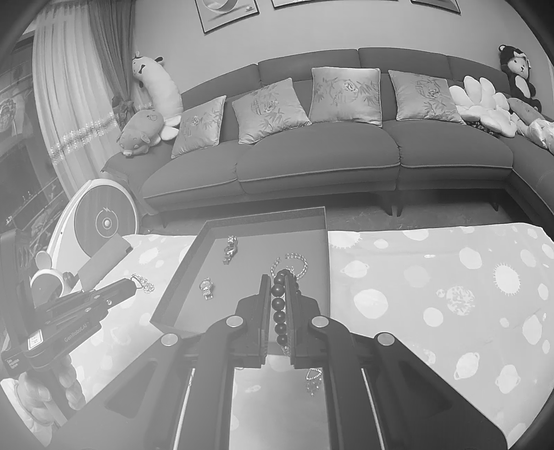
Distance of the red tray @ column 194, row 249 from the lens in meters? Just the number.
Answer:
0.369
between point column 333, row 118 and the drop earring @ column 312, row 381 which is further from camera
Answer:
point column 333, row 118
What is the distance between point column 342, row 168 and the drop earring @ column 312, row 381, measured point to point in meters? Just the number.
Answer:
0.743
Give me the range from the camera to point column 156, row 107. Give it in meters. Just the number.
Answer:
1.426
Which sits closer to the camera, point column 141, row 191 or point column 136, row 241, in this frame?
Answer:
point column 136, row 241
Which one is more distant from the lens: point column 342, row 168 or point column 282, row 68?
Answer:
point column 282, row 68
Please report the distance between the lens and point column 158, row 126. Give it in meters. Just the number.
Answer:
1.212
